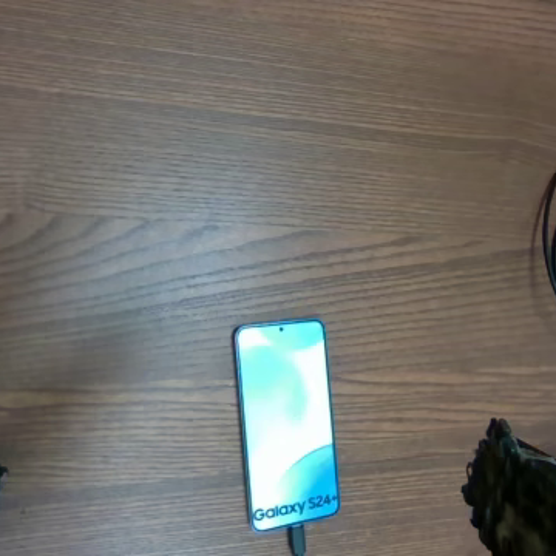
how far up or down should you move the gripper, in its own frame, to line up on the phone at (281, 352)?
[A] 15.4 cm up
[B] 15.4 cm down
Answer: [B]
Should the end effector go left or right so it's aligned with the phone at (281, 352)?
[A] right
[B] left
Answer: [A]
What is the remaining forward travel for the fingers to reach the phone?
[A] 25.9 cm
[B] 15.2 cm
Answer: [A]
